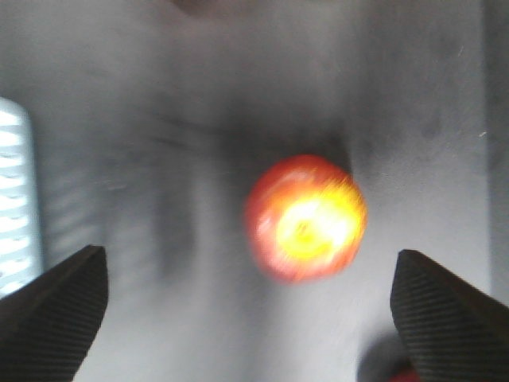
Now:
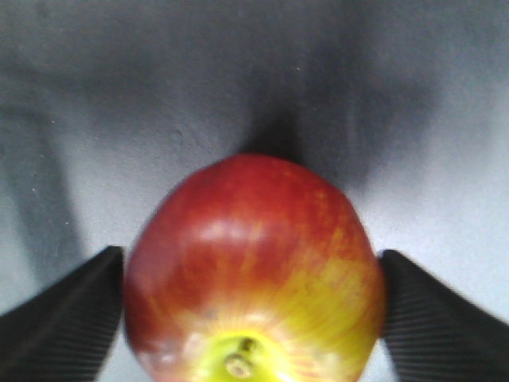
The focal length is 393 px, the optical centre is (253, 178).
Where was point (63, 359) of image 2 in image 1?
on the gripper
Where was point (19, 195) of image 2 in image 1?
[139, 195]
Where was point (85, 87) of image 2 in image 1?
[191, 133]
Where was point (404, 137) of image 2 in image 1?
[370, 168]
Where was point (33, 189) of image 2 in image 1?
[148, 192]
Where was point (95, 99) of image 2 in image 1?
[196, 140]
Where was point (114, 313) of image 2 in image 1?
on the gripper
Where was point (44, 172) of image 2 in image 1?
[158, 181]
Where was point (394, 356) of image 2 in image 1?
on the gripper
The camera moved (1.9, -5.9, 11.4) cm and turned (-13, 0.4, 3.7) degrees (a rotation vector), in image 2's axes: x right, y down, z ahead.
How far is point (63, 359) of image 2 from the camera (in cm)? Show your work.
Match in image 1: it moves with the camera, so can't triangulate
Estimated depth: about 8.1 cm
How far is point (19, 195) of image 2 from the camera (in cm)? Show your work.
Match in image 1: (139, 195)
Lens distortion: small
Without the rotation = (139, 195) rotated by (13, -0.4, -3.7) degrees = (133, 113)
Disparity in x = 133 - 19 = 114 px
Pixels from centre = 133 - 253 = -120 px
Depth = (focal length * move right - pixels from centre * move ahead) / disparity = (393 * 1.9 - (-120) * 11.4) / 114 = (746.7 - (-1368)) / 114 = 2114.7 / 114 = 18.5 cm
